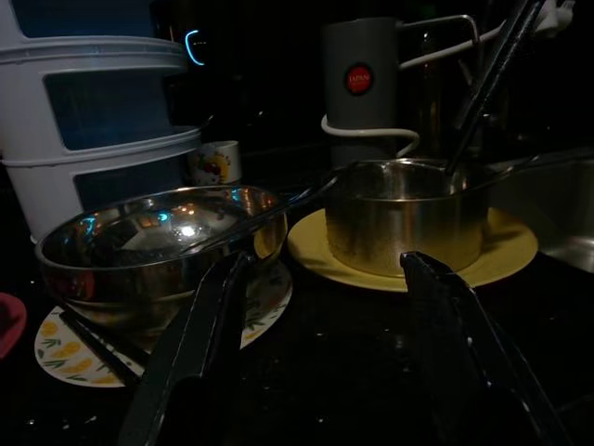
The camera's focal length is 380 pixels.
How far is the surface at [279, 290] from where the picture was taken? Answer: Somewhere near 29.9 centimeters.
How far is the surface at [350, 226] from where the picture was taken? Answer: Somewhere near 31.1 centimeters.
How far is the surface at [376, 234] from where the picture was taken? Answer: Somewhere near 29.8 centimeters.
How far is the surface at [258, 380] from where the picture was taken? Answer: Somewhere near 21.5 centimeters.
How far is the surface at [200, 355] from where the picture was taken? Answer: Somewhere near 6.8 centimeters.
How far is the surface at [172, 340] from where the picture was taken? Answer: Somewhere near 7.3 centimeters.
